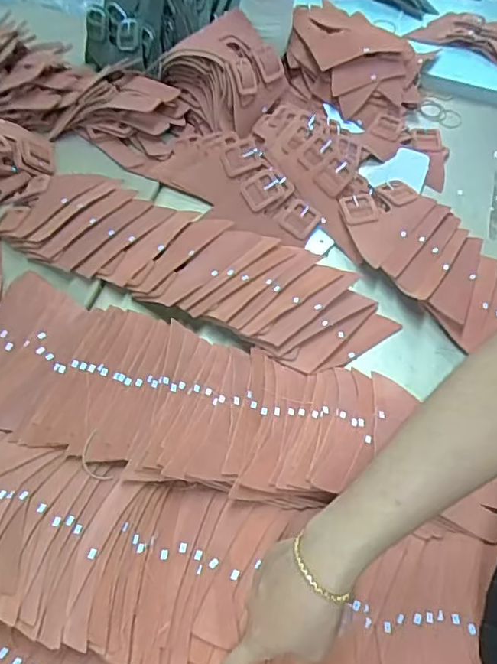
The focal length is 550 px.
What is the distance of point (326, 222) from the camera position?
760mm

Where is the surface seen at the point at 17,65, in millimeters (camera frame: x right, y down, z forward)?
(-341, -394, 810)

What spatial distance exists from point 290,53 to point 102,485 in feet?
2.47

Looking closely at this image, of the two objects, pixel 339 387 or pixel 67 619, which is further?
pixel 339 387

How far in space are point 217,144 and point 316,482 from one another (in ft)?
1.62

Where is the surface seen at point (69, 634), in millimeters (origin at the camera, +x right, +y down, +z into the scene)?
(-141, 239, 440)

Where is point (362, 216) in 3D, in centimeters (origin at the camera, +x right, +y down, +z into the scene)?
(15.4, -15.7, 74.6)

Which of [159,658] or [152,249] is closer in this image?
[159,658]

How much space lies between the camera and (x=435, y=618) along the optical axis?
491mm

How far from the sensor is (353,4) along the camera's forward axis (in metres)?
1.05

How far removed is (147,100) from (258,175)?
0.683 feet

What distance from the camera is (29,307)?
642 mm

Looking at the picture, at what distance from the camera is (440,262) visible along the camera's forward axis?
28.10 inches

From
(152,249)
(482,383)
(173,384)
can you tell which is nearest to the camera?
(482,383)

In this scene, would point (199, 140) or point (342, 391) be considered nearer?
point (342, 391)

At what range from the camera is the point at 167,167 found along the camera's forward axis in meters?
0.79

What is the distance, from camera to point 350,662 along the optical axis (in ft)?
1.46

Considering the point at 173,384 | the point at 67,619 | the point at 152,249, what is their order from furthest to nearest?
the point at 152,249 → the point at 173,384 → the point at 67,619

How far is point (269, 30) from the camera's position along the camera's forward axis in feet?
2.77

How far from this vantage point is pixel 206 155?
0.77m

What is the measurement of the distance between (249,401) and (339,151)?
1.349 feet

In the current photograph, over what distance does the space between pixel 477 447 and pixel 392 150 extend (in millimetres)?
634

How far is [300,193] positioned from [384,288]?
0.588 ft
